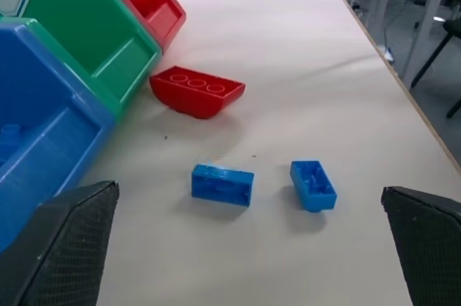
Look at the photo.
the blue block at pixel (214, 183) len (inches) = 1.3
